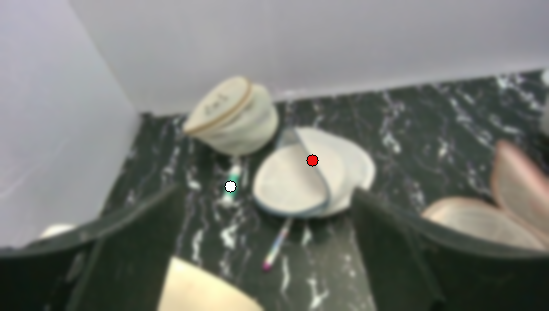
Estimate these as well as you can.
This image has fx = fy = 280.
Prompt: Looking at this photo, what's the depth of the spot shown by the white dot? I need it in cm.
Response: 49.9 cm, roughly.

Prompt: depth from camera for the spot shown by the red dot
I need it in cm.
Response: Somewhere near 42.5 cm.

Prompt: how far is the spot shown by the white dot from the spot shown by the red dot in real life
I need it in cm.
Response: Looks like 16.2 cm.

